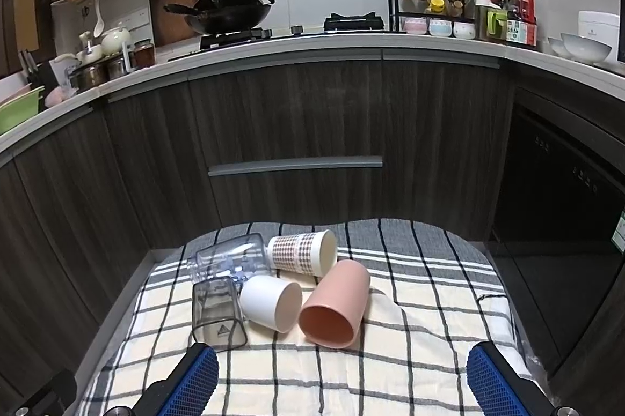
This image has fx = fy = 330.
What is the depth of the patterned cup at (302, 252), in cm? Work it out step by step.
Actual size ≈ 6.2 cm
Endpoints: (300, 233), (306, 275)
Size in pixels = √((306 − 300)² + (275 − 233)²) = 42 px
Depth = focal length × actual size ÷ size in pixels = 330 × 6.2 ÷ 42 = 48.7 cm
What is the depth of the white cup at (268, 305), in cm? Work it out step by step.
Actual size ≈ 6.4 cm
Endpoints: (262, 325), (278, 278)
Size in pixels = √((278 − 262)² + (325 − 278)²) = 50 px
Depth = focal length × actual size ÷ size in pixels = 330 × 6.4 ÷ 50 = 42.2 cm
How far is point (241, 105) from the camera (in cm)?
91.0
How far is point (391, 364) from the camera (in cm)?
38.1
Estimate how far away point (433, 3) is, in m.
0.931
